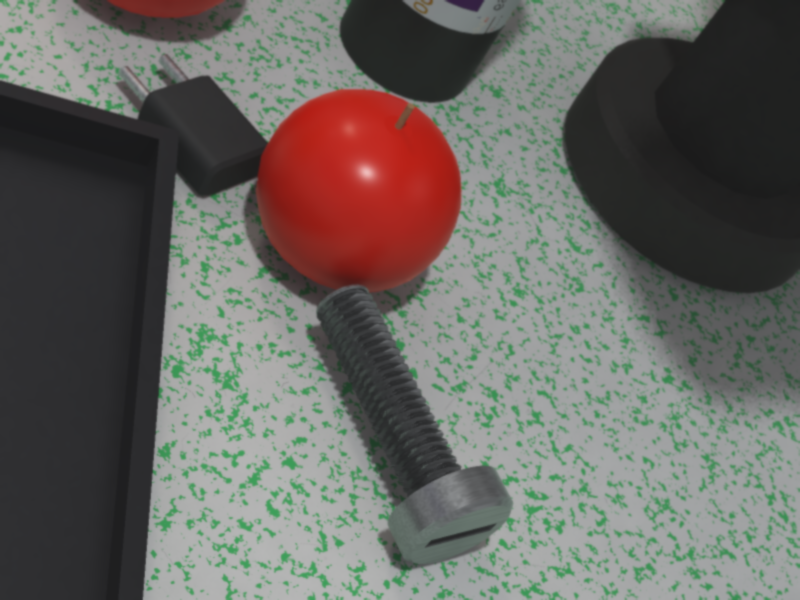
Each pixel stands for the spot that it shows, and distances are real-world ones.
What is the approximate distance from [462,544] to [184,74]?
0.668 ft

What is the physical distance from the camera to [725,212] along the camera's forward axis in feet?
1.942

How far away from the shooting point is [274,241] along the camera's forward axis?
19.72 inches

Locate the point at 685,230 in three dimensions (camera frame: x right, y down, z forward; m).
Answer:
(0.114, -0.028, 0.590)

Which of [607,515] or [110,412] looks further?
[607,515]

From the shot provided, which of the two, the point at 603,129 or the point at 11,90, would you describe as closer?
the point at 11,90

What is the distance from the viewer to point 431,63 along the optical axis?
594 millimetres

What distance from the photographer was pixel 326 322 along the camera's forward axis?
0.489 m

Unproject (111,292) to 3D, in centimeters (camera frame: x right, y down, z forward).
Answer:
(-9.3, -0.2, 47.6)

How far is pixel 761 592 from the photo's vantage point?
1.710 feet

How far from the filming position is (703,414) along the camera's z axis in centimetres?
56.6

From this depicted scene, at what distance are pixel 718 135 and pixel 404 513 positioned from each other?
0.758 ft

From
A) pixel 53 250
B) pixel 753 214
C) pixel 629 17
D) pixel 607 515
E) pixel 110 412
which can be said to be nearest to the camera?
pixel 110 412

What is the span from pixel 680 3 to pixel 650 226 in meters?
0.199

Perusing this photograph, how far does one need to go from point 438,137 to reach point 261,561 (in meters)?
0.155

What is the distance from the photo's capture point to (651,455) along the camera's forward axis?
0.540 m

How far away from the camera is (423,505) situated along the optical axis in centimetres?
44.2
